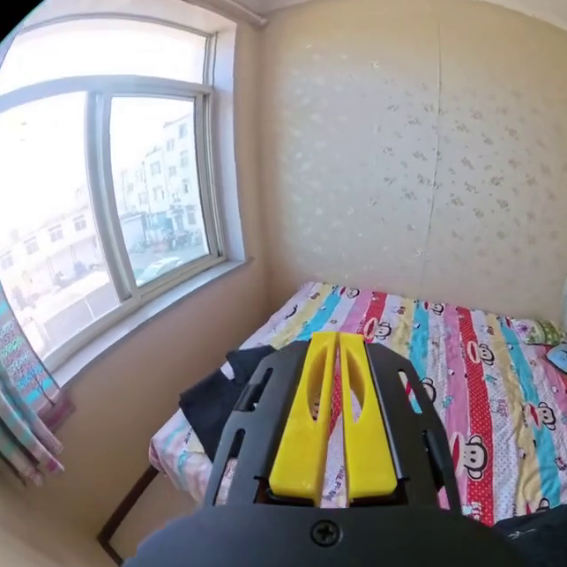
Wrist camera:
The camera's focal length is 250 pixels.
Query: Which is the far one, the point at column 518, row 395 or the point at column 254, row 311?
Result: the point at column 254, row 311
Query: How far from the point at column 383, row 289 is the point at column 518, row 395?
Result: roughly 4.4 feet
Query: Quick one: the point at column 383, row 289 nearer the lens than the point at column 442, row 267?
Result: no
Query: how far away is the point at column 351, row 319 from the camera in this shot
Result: roughly 5.5 feet
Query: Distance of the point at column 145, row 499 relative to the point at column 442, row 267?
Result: roughly 9.2 feet
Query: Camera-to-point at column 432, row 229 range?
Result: roughly 5.4 feet
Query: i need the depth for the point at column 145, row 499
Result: roughly 3.9 feet
